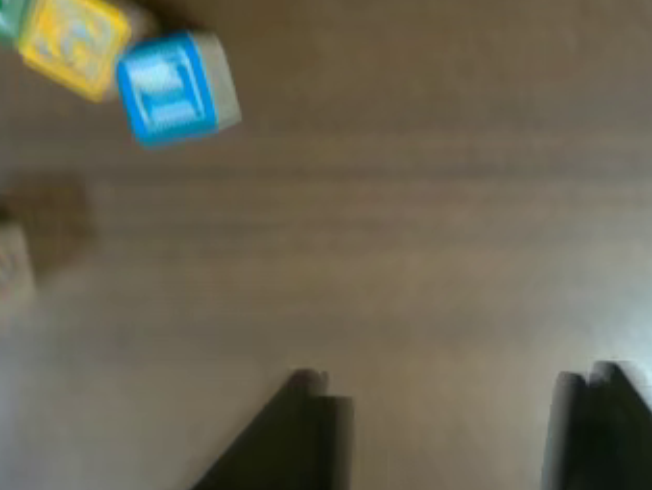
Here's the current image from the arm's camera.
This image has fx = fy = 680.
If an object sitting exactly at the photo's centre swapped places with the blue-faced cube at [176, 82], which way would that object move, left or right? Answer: left
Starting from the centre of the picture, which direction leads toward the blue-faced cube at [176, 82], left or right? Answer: left
